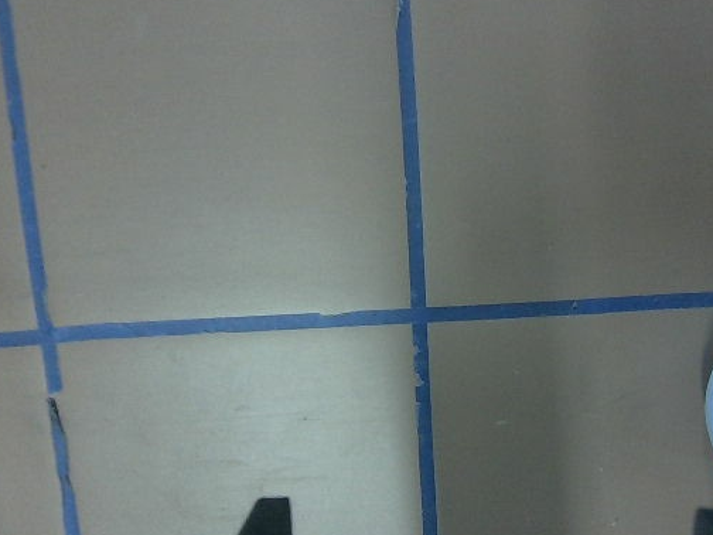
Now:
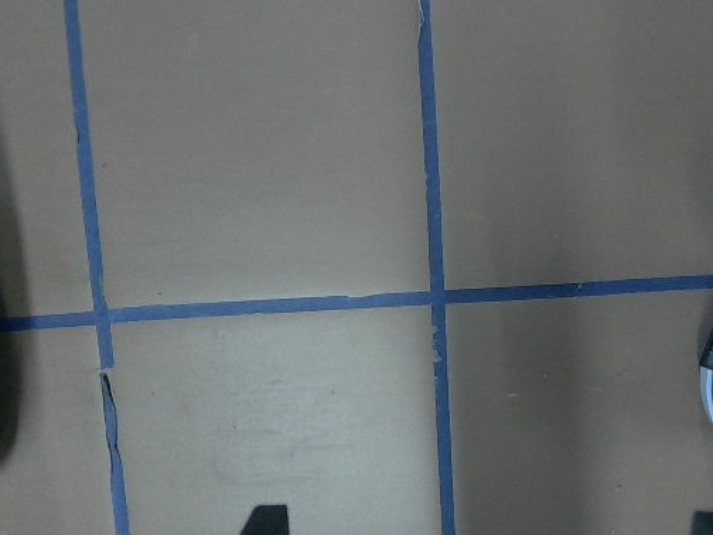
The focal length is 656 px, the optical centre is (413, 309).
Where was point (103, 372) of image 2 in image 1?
[51, 398]
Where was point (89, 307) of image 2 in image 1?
[33, 326]
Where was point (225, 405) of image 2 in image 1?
[186, 433]
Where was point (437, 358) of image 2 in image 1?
[419, 382]
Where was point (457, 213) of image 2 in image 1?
[441, 222]
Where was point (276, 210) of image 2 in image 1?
[240, 218]
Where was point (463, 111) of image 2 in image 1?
[447, 109]
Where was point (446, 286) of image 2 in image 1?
[428, 303]
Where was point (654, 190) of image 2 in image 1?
[658, 198]
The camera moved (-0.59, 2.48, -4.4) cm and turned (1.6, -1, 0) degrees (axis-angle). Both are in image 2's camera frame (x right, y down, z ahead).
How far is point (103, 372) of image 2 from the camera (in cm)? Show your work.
Same point in image 1: (51, 398)
Lens distortion: small
Without the rotation = (51, 398) rotated by (-1.6, 1, 0) degrees = (64, 416)
Disparity in y = 416 - 372 = 44 px
Pixels from centre = 416 - 309 = 107 px
Depth = (focal length · move down - pixels from centre · move ahead) / disparity = (656 · 2.48 - 107 · (-4.4)) / 44 = (1626.88 - (-470.8)) / 44 = 2097.68 / 44 = 47.7 cm
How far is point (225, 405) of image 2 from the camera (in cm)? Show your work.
Same point in image 1: (186, 433)
Lens distortion: small
Without the rotation = (186, 433) rotated by (-1.6, 1, 0) degrees = (197, 451)
Disparity in y = 451 - 405 = 46 px
Pixels from centre = 451 - 309 = 142 px
Depth = (focal length · move down - pixels from centre · move ahead) / disparity = (656 · 2.48 - 142 · (-4.4)) / 46 = (1626.88 - (-624.8)) / 46 = 2251.68 / 46 = 48.9 cm
